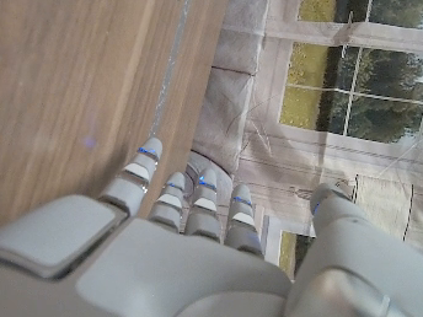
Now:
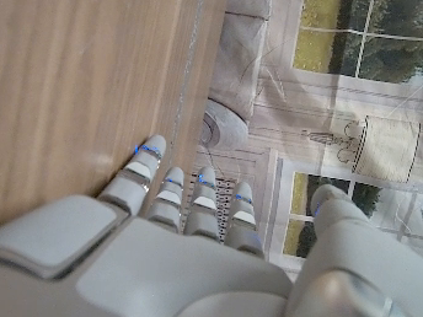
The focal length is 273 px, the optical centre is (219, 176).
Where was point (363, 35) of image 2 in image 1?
[350, 94]
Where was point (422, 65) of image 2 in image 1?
[411, 126]
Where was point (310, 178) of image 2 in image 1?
[299, 238]
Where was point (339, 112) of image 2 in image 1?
[328, 170]
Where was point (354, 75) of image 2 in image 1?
[342, 133]
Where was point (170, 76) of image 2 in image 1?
[121, 145]
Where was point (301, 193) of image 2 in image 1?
[289, 254]
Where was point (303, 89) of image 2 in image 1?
[290, 144]
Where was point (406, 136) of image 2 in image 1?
[399, 198]
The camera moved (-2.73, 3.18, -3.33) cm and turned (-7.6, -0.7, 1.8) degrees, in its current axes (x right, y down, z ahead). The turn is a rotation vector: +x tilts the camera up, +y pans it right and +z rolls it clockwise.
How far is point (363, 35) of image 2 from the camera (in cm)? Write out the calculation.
Same point in image 1: (350, 94)
Lens distortion: small, but non-square pixels can throw off triangulation
Depth by eye: about 52.1 cm
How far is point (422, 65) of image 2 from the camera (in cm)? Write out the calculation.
Same point in image 1: (411, 126)
Lens distortion: small, but non-square pixels can throw off triangulation
Depth by eye: about 51.3 cm
